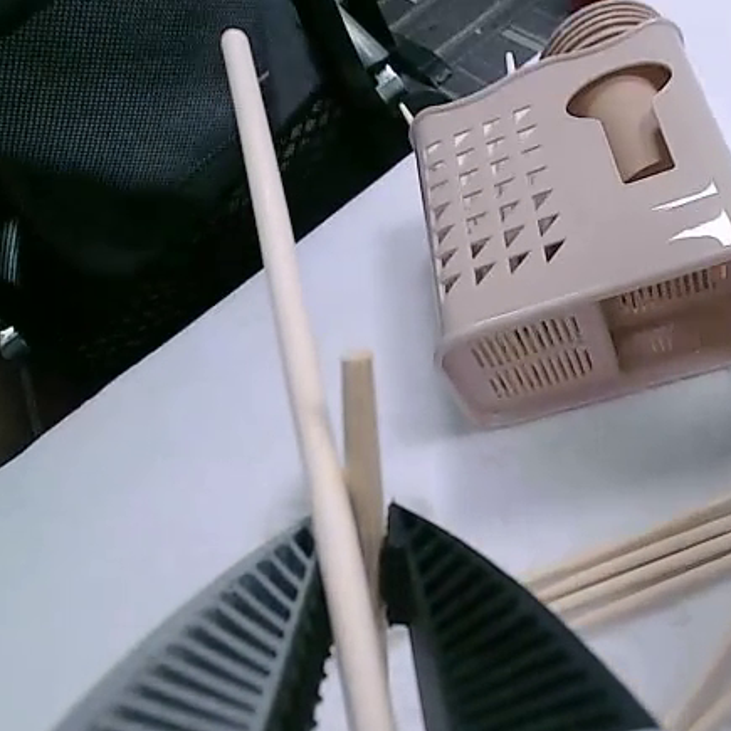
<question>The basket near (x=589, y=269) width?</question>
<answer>Something like 12.3cm.</answer>
